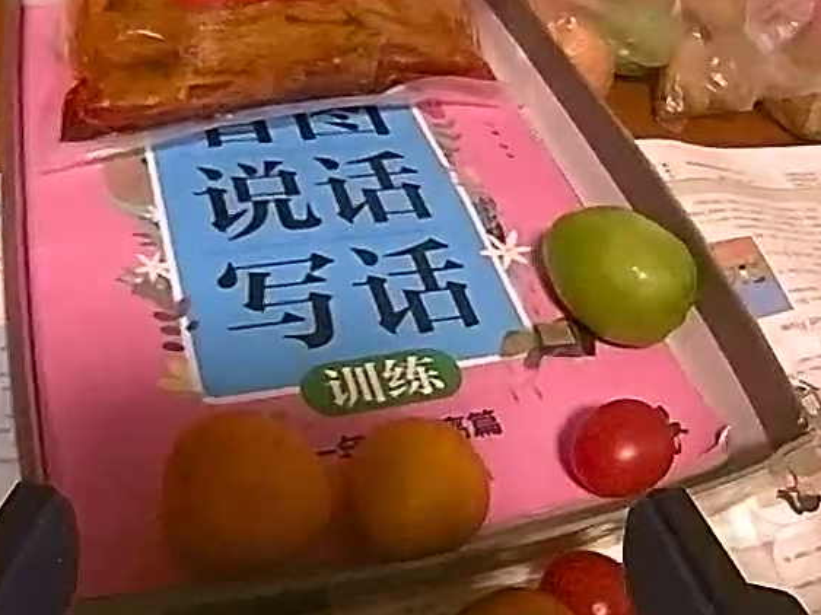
Query: Looking from the camera, on which side of the large green fruit at pixel <608, 260> would you fail to find the orange-coloured fruit at pixel <244, 490>, right or left?
Result: Right.
Query: If a robot sorting these two by position mixed up its rule and ordered them right-to-left instead of left-to-right, which comes first, the orange-coloured fruit at pixel <244, 490> or the large green fruit at pixel <608, 260>?
Result: The large green fruit.
Query: Zoomed in at the top of this image and scrolling down, which of the large green fruit at pixel <608, 260> or the orange-coloured fruit at pixel <244, 490> comes into view first?
Result: The large green fruit.
